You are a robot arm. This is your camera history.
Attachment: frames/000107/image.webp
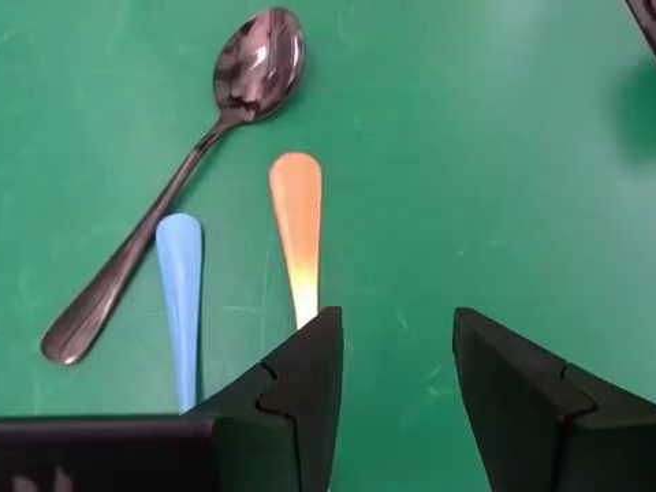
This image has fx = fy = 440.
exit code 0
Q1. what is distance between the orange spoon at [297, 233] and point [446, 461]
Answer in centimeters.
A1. approx. 10.2 cm

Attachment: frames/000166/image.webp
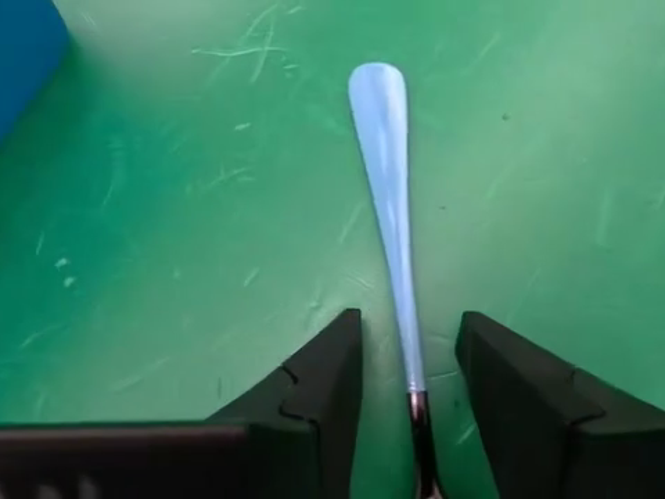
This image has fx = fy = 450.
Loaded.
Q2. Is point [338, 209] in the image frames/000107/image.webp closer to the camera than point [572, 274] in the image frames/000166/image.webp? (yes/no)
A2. no

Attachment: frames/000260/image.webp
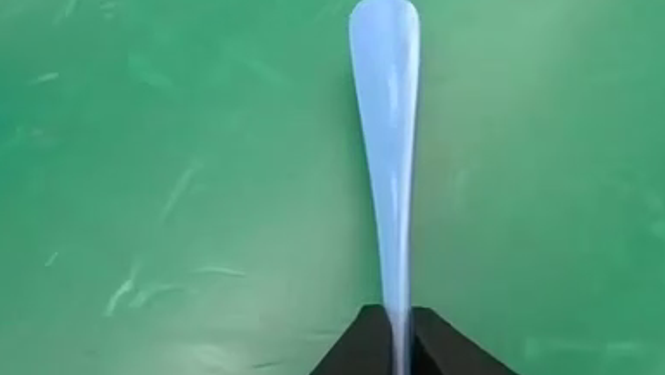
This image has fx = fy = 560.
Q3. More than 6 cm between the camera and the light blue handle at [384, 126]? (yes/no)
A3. yes

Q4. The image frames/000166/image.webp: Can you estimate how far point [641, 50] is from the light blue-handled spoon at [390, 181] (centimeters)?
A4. approx. 7.8 cm

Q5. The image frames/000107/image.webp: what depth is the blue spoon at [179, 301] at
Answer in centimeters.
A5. approx. 17.1 cm

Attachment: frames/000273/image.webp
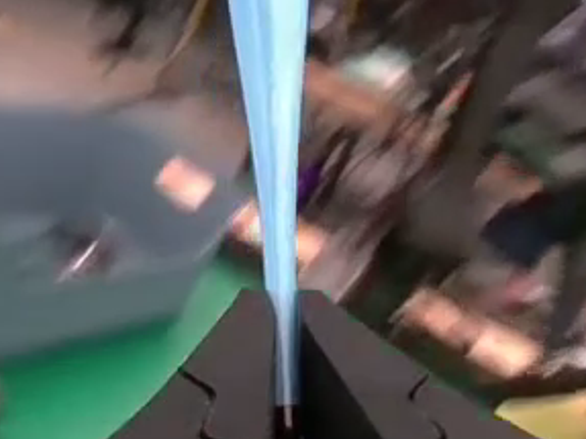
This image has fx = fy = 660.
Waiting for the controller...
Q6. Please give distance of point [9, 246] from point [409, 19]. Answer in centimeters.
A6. approx. 409.5 cm

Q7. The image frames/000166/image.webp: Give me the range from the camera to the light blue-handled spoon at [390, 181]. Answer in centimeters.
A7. approx. 10.8 cm

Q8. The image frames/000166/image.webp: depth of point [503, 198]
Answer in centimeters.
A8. approx. 10.4 cm

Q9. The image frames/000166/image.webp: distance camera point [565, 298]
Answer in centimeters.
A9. approx. 9.5 cm

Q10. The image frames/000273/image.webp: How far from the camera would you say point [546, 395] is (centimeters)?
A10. approx. 60.2 cm

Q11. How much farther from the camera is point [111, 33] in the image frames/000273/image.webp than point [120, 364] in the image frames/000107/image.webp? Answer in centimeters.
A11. 449.3 cm

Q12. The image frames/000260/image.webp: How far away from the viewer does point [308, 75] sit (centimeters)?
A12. approx. 15.0 cm

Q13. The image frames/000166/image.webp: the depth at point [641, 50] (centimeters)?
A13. approx. 11.3 cm

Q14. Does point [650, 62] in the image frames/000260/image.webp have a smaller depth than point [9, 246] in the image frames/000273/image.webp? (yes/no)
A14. yes

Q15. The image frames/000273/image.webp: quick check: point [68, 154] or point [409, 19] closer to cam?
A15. point [68, 154]

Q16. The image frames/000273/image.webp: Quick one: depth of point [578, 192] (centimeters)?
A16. approx. 31.4 cm

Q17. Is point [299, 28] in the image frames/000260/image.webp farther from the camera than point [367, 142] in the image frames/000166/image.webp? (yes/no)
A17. yes

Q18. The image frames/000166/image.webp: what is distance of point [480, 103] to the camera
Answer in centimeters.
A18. approx. 11.4 cm

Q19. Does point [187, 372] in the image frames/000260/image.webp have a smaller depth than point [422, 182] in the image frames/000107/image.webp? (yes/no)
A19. yes

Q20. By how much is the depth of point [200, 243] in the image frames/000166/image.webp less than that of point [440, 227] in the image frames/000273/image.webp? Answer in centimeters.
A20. 48.7 cm

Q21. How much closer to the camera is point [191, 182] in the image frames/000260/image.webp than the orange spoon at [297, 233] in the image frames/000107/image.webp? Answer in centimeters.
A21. 4.7 cm

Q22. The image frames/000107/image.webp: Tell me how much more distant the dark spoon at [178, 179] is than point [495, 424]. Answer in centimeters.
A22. approx. 10.9 cm

